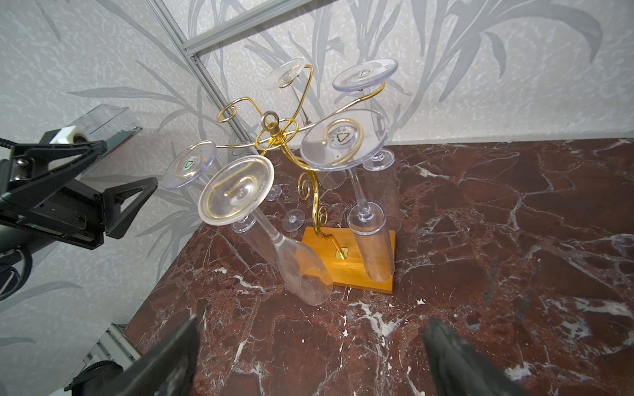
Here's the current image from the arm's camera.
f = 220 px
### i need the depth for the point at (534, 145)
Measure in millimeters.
485mm.

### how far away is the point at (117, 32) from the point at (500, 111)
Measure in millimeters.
997mm.

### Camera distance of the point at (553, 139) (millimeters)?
480mm.

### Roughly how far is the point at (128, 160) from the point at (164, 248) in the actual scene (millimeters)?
286mm.

